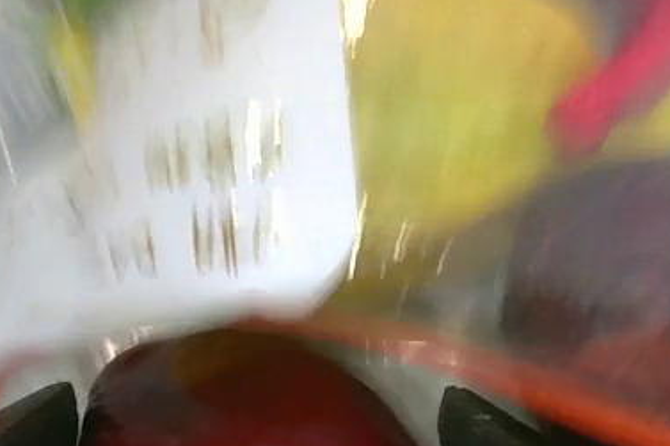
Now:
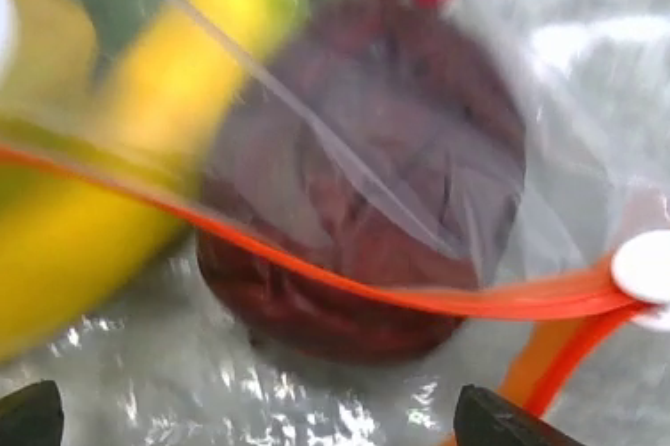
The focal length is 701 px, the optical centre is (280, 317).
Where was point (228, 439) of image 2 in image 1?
out of view
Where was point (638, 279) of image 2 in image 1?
out of view
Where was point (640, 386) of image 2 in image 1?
out of view
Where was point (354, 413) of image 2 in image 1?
out of view
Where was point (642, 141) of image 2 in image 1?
out of view
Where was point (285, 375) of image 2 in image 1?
out of view
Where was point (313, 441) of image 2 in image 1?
out of view
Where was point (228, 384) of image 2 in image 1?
out of view
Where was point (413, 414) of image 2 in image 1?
out of view
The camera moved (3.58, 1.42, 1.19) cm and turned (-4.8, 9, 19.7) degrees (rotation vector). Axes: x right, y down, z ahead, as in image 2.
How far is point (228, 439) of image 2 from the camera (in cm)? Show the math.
Match in image 1: out of view, so can't triangulate
Depth by eye ≈ 17.5 cm
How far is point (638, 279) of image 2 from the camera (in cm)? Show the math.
Match in image 1: out of view, so can't triangulate
Depth by eye ≈ 12.1 cm
